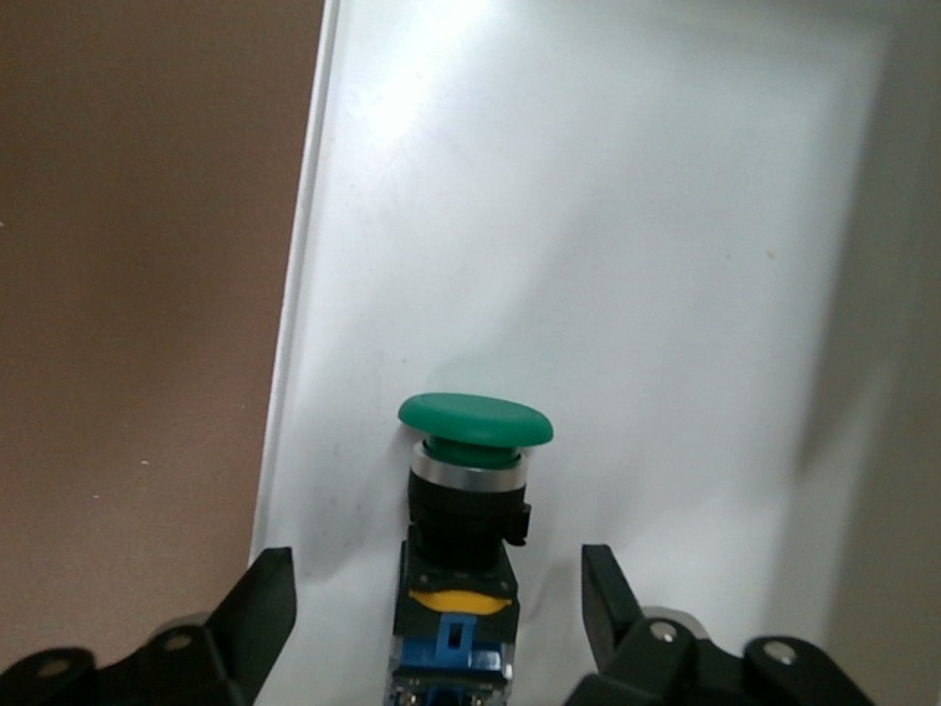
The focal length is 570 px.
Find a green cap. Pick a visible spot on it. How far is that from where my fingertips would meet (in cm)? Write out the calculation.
Where the fingertips would meet: at (436, 562), depth ≈ 16.4 cm
Green cap: at (478, 433), depth ≈ 13.2 cm
Forward = object depth - fingertip depth = 13.2 - 16.4 = -3.2 cm
Right of the fingertips ≈ 1.2 cm
Down from the fingertips ≈ -4.2 cm
Total distance = sqrt(forward^2 + right^2 + down^2) = sqrt((-3.2)^2 + 1.2^2 + (-4.2)^2) = 5.4 cm
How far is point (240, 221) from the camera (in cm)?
23.0
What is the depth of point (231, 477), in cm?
24.3
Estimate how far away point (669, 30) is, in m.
0.154
